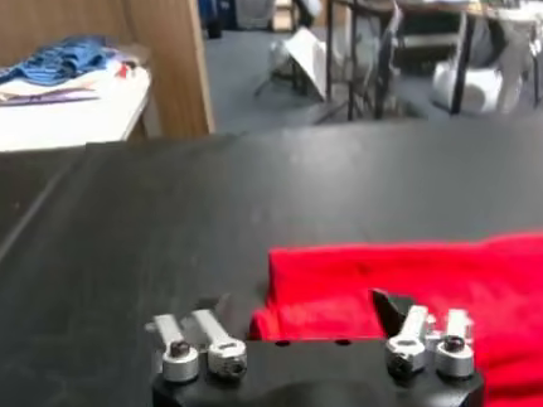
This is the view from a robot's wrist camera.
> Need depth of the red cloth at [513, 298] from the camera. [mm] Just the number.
301
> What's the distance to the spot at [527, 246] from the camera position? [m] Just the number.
0.342
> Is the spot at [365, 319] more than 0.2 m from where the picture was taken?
yes
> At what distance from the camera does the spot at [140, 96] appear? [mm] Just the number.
869
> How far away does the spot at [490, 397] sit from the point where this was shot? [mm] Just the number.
253
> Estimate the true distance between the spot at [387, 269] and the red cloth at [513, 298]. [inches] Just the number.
3.7
